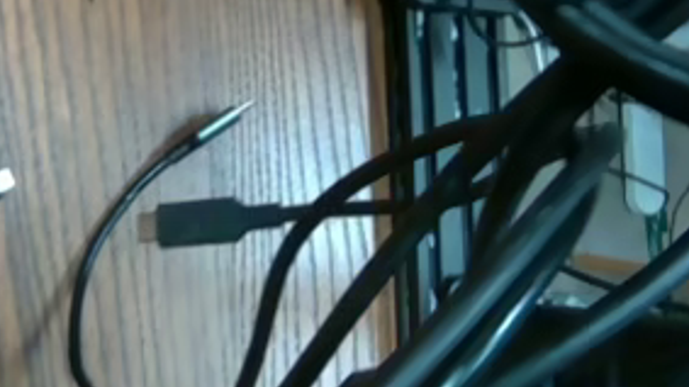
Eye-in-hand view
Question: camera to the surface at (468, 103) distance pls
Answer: Looks like 40.2 centimeters.

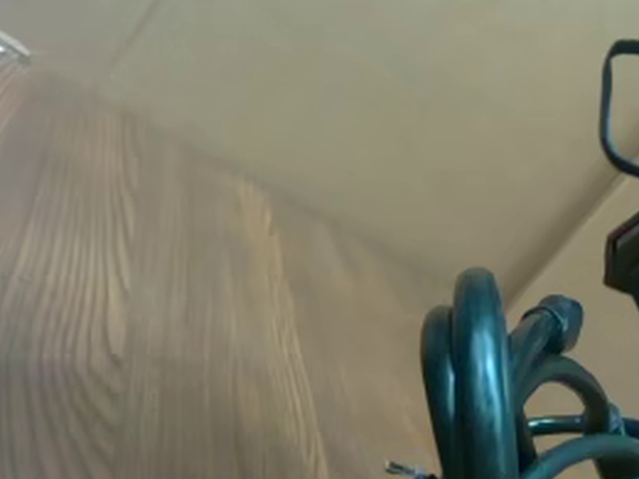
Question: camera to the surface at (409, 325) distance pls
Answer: Looks like 94.1 centimeters.

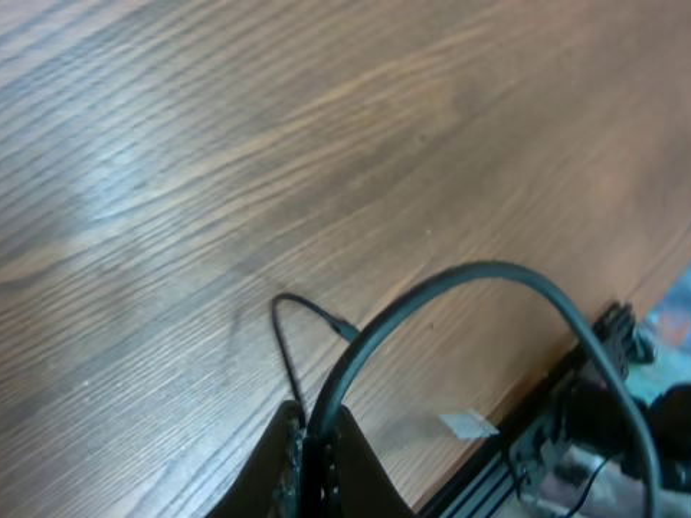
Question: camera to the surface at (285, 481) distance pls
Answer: Looks like 6.2 centimeters.

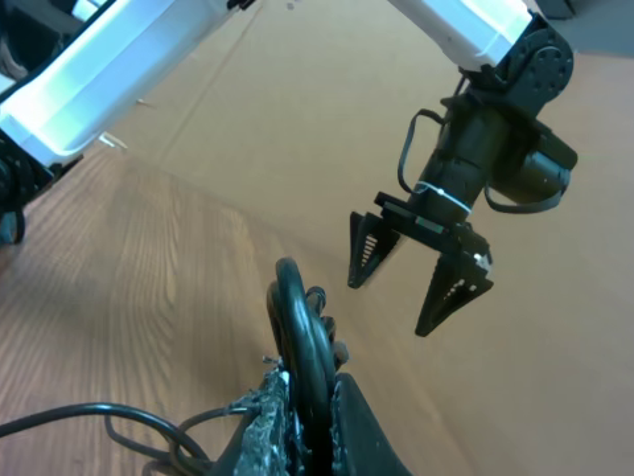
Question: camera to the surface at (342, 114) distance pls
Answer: Looks like 97.1 centimeters.

